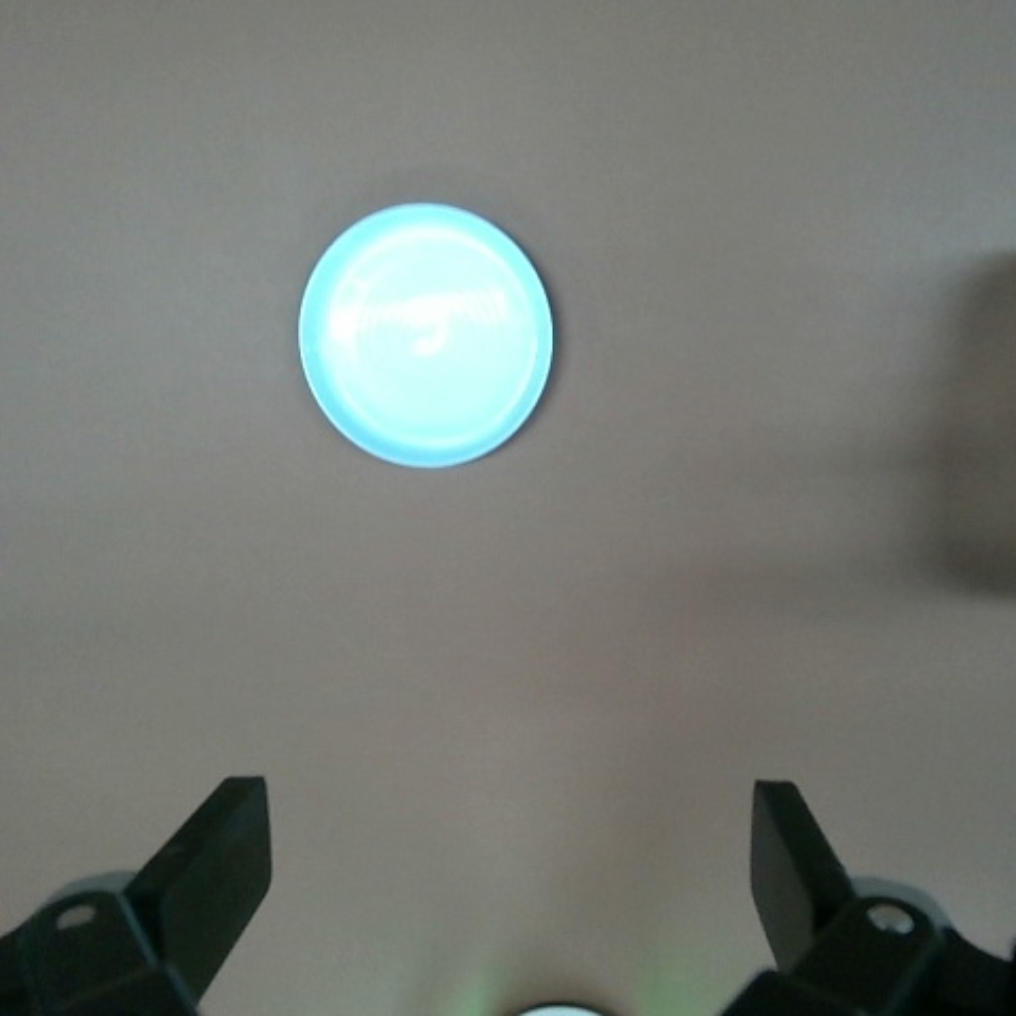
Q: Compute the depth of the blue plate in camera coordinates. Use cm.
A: About 59.5 cm
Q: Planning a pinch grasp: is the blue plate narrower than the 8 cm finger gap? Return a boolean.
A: False
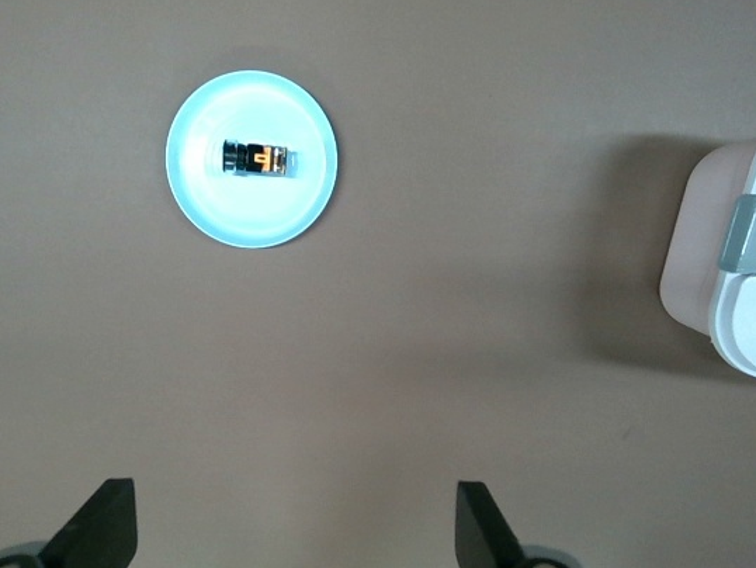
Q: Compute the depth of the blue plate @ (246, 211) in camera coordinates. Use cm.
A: About 60.4 cm
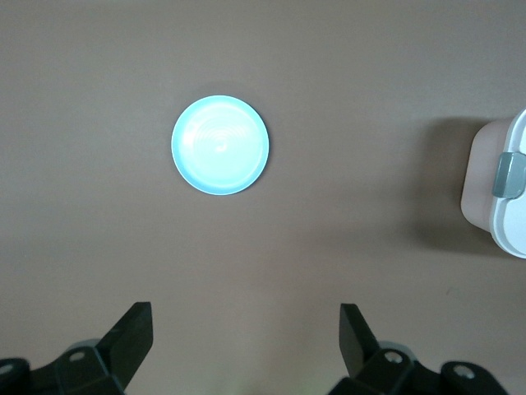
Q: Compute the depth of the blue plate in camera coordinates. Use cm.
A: About 60.5 cm
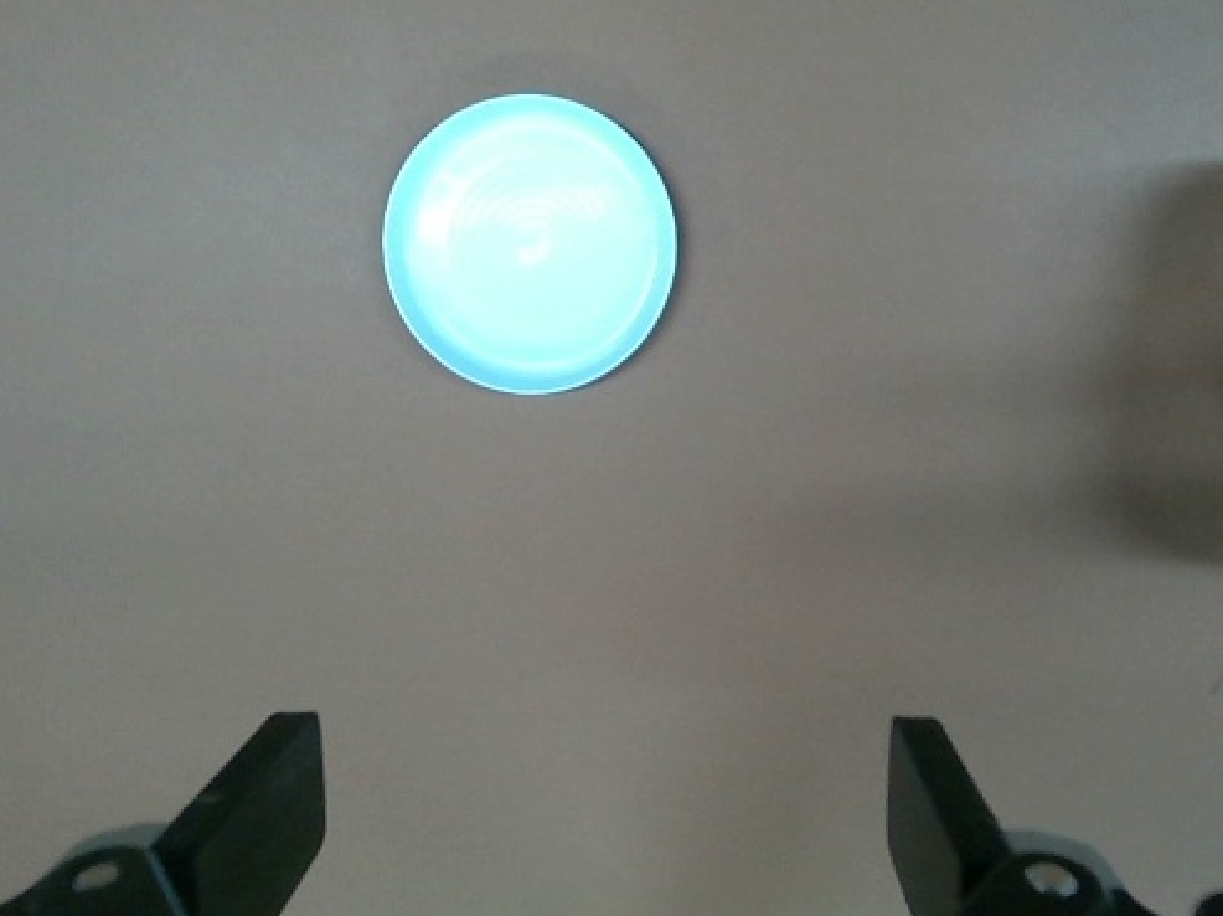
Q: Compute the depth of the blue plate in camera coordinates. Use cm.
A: About 60.8 cm
